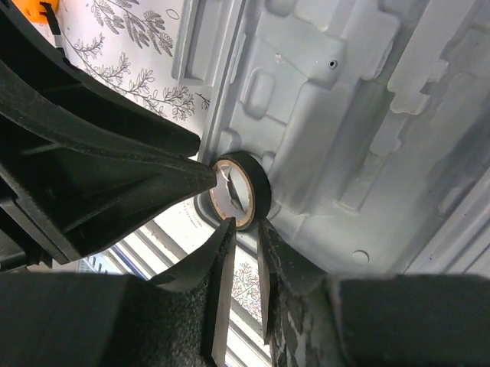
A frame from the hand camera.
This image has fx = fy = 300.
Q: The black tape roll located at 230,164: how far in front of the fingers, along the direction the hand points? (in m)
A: About 0.031 m.
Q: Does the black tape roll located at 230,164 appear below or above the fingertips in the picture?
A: Above.
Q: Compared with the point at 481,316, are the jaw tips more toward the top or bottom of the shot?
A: Top.
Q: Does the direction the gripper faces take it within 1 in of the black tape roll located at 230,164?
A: Yes.
